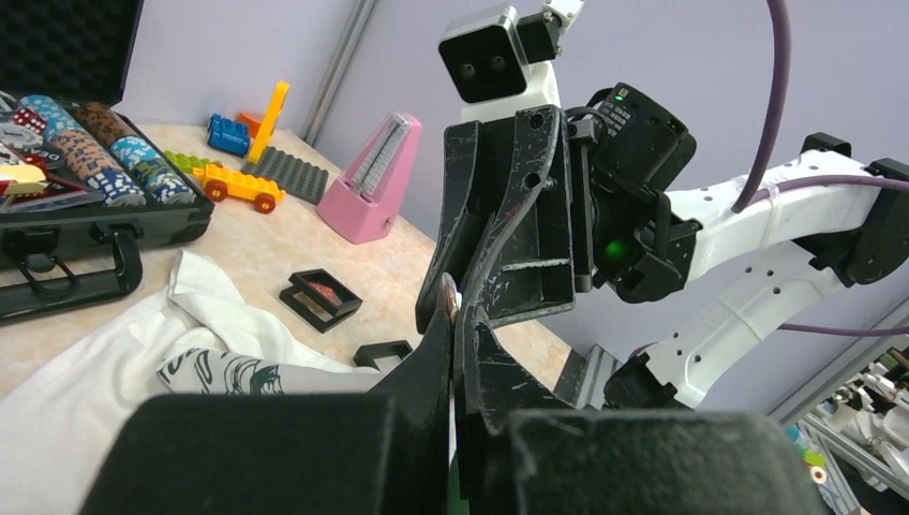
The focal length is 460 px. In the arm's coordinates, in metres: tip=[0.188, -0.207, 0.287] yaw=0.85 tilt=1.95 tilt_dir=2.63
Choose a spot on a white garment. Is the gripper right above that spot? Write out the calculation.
White garment: at (68, 410)
Spot straight below the gripper: below the image
Gap right in the image ≈ -0.174 m
Gap up in the image ≈ 0.118 m
Image right, in the arm's axes = (cos(yaw), sin(yaw)) = (cos(0.85), sin(0.85)) = (0.660, 0.751)
Image up, in the arm's axes = (-sin(yaw), cos(yaw)) = (-0.751, 0.660)
Move = gap right × image right + gap up × image up = -0.174 × (0.660, 0.751) + 0.118 × (-0.751, 0.660) = (-0.203, -0.053) m
Target = tip + move = (0.188, -0.207) + (-0.203, -0.053) = (-0.015, -0.260) m
Distance to move = √((-0.203)² + (-0.053)²) = 0.210 m
Lined up (within 0.02 m)? 0.210 ≥ 0.02, so no
